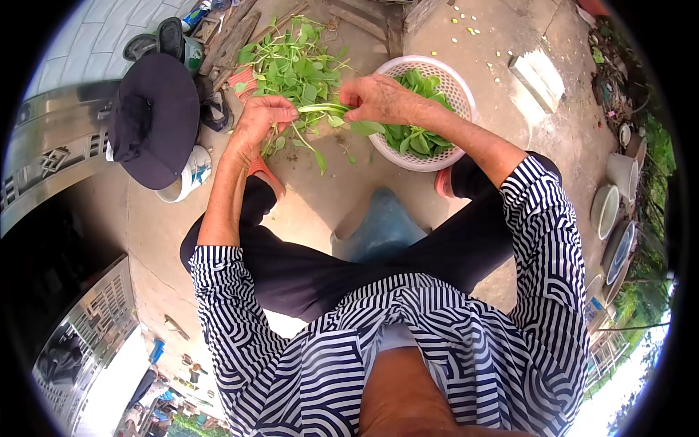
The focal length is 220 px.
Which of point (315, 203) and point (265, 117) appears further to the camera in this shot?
point (315, 203)

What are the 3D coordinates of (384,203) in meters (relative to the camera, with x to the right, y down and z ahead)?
(0.119, -0.060, 0.600)

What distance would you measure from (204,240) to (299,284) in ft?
0.622

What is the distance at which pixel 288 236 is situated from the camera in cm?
78.2

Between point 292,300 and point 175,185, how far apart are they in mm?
631

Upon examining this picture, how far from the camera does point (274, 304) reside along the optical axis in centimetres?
38.2

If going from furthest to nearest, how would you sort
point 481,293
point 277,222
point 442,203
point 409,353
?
point 481,293 > point 277,222 > point 442,203 > point 409,353

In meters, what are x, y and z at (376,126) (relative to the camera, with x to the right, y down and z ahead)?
(0.060, -0.169, 0.354)

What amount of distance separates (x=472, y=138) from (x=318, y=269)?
1.066 ft

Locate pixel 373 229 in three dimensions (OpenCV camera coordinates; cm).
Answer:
(8.0, 1.0, 54.5)

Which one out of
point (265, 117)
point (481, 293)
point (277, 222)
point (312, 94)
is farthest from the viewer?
point (481, 293)

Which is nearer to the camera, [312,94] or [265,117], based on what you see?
[265,117]

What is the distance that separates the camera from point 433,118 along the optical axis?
0.222 m

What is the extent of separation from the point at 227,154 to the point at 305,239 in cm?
54.0

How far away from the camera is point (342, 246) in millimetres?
630

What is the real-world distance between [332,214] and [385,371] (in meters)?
0.585

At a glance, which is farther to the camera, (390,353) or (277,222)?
(277,222)

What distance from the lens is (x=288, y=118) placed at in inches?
11.02

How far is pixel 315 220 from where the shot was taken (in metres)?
0.741

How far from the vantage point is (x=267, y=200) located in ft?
1.913

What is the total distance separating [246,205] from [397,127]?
0.428 meters

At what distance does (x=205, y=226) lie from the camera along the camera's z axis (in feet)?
0.865

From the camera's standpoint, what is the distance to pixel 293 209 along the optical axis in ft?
2.411
